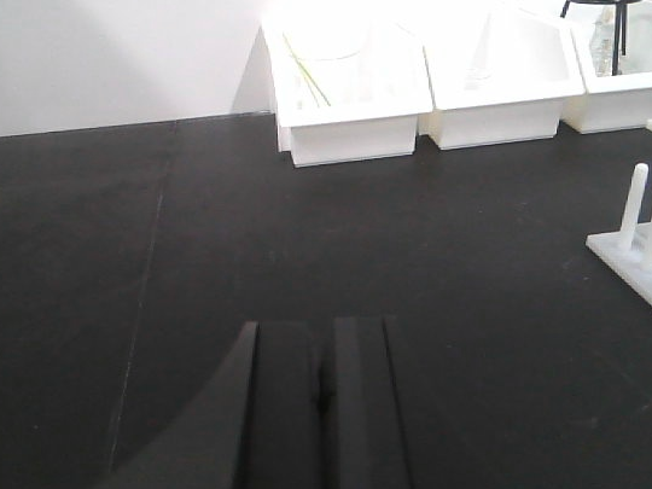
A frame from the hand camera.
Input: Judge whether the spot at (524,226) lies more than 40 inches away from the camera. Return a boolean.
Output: False
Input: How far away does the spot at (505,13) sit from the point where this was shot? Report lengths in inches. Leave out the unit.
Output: 28.9
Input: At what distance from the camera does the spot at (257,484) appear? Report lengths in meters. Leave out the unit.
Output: 0.077
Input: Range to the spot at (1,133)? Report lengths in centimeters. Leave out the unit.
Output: 76.6
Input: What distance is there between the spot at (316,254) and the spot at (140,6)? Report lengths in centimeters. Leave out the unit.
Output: 44.4
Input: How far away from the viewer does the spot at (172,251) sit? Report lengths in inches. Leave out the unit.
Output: 19.3
